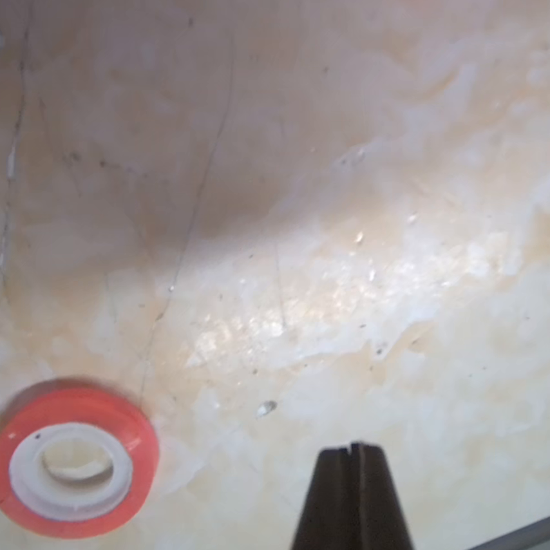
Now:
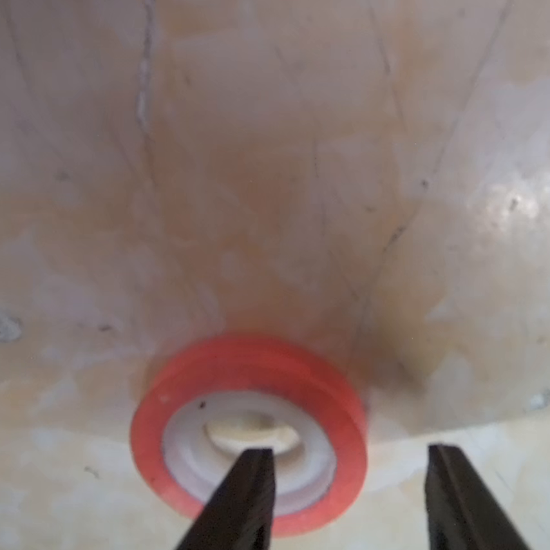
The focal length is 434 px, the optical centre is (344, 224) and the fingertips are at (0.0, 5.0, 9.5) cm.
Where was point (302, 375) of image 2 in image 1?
[108, 410]
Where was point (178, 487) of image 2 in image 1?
[21, 505]
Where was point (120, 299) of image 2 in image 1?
out of view
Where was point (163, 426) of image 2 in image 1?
[11, 456]
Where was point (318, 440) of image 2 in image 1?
[121, 454]
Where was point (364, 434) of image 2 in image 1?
[155, 447]
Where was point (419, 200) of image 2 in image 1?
[168, 298]
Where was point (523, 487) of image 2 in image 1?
[269, 473]
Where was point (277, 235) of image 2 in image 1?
[87, 324]
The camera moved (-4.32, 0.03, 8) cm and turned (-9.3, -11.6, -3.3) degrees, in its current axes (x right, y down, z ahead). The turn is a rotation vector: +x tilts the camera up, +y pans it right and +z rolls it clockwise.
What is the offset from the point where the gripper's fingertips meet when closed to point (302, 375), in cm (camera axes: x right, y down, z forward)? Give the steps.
Match in image 1: (108, 410)
Lens distortion: small
Without the rotation = (108, 410) rotated by (9.3, 11.6, 3.3) degrees = (213, 310)
Disparity in x = 213 − 302 = -89 px
Pixels from centre = 213 − 344 = -131 px
Depth = (focal length × move right − pixels from centre × move ahead) ÷ disparity = (434 × (-4.32) − (-131) × 8) ÷ (-89) = (-1874.88 − (-1048)) ÷ (-89) = -826.88 ÷ (-89) = 9.3 cm
Right of the camera ≈ -0.9 cm
Down from the camera ≈ 3.0 cm
Offset = (right, down, depth) − fingertips = (-0.9, 3.0, 9.3) − (0.0, 5.0, 9.5) = (-0.9, -2.0, -0.2) cm
Would the fingertips close on that exact spot? no
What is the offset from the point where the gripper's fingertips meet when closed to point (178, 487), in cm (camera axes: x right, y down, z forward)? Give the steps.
Match in image 1: (21, 505)
Lens distortion: small
Without the rotation = (21, 505) rotated by (9.3, 11.6, 3.3) degrees = (148, 377)
Disparity in y = 377 − 487 = -110 px
Pixels from centre = 377 − 224 = 153 px
Depth = (focal length × move down − pixels from centre × move ahead) ÷ disparity = (434 × 0.03 − 153 × 8) ÷ (-110) = (13.02 − 1224) ÷ (-110) = -1210.98 ÷ (-110) = 11.0 cm
Right of the camera ≈ -4.2 cm
Down from the camera ≈ 6.3 cm
Offset = (right, down, depth) − fingertips = (-4.2, 6.3, 11.0) − (0.0, 5.0, 9.5) = (-4.2, 1.3, 1.5) cm
Would the fingertips close on that exact spot? maybe
